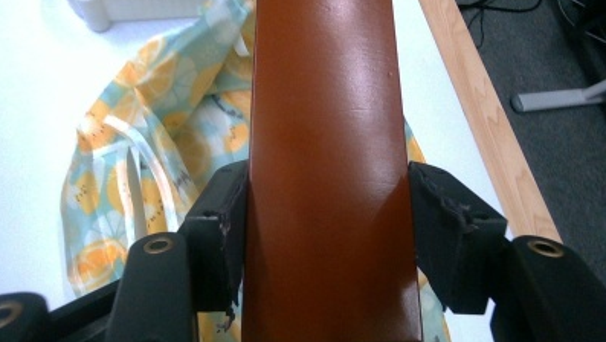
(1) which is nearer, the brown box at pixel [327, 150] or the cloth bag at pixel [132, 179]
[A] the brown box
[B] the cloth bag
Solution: A
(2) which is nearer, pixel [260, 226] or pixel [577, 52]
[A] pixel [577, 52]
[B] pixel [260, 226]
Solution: B
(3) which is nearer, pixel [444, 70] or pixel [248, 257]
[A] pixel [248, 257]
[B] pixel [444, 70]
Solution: A
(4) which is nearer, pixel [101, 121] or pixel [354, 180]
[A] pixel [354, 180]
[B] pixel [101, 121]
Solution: A
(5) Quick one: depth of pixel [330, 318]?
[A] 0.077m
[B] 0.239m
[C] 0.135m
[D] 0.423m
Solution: A
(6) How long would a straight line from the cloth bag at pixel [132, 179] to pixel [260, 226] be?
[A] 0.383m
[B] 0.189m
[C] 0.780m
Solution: B
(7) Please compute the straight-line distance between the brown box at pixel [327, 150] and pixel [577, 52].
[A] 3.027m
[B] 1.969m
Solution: B
